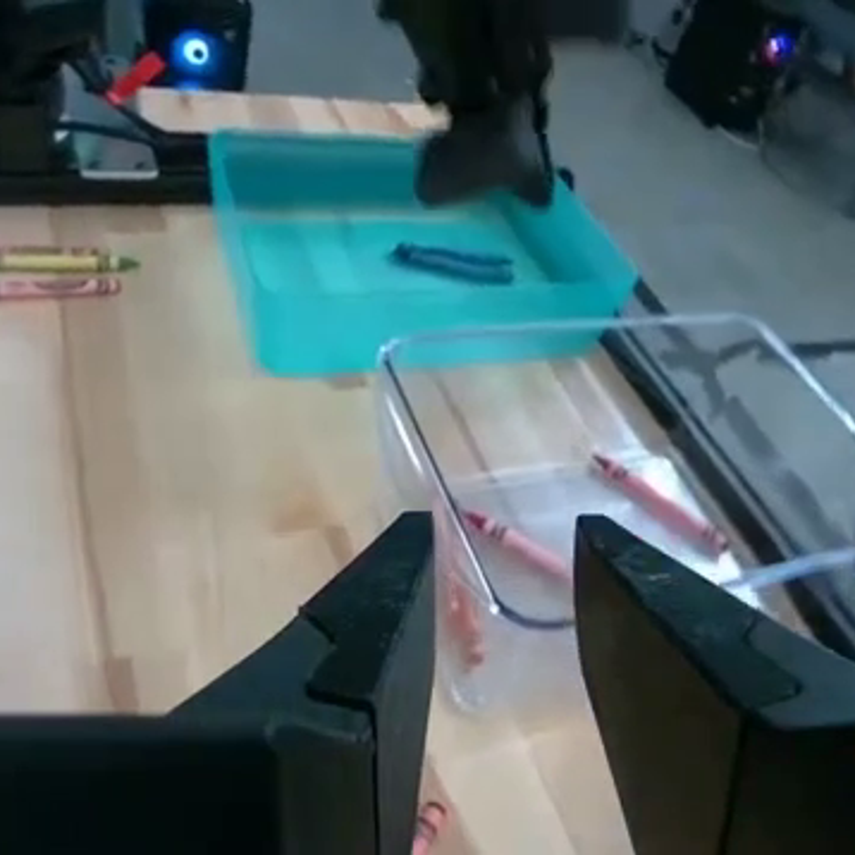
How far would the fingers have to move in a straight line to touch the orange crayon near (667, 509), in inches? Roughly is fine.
The gap is 14 in.
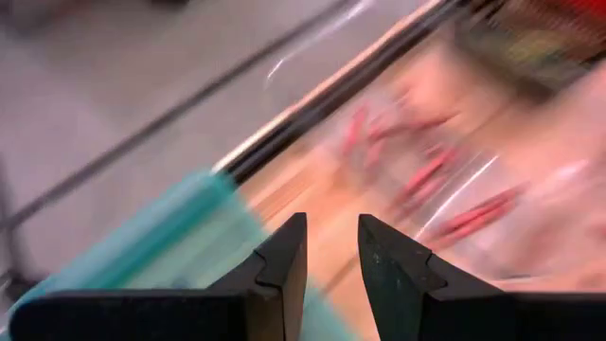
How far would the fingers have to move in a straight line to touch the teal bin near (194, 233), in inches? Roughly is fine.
The gap is 9 in.
